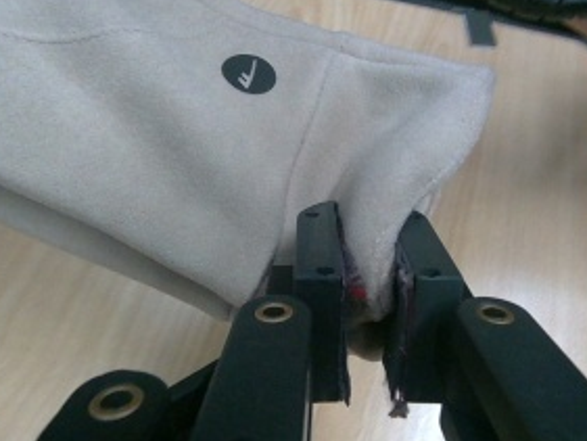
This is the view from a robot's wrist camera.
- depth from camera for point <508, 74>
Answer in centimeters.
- 34.2 cm.
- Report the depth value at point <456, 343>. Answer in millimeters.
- 71 mm.
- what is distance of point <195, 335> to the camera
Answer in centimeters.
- 24.3 cm.
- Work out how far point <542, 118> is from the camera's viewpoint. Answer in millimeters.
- 318 mm.
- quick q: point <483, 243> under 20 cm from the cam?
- No.
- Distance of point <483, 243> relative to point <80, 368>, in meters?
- 0.234 m.
